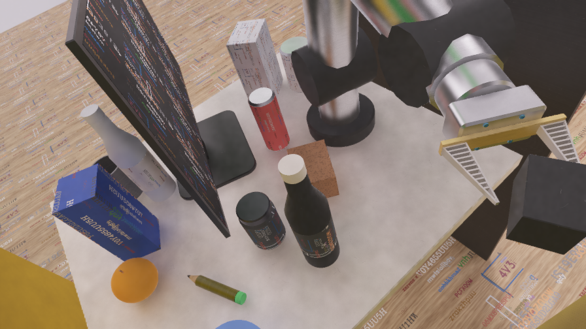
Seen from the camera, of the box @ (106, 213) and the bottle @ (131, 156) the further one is the bottle.
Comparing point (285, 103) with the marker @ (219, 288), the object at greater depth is point (285, 103).
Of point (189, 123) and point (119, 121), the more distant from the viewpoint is point (119, 121).
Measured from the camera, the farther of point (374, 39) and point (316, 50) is point (374, 39).
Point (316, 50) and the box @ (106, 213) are 41.4 cm apart.
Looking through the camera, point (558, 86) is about 59.7 cm away.
